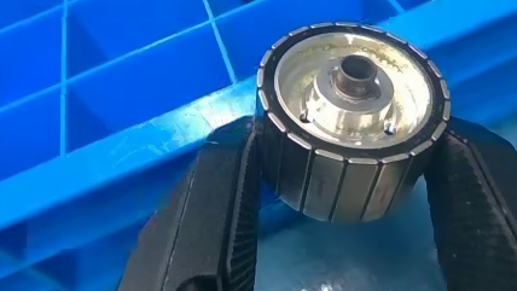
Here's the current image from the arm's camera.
Prompt: Measured side to side, is the round ridged roller at pixel (355,104) larger than 5cm?
Response: no

Prompt: If I'm looking through this camera, how far away is the round ridged roller at pixel (355,104)? (in cm)
Response: around 8.5cm

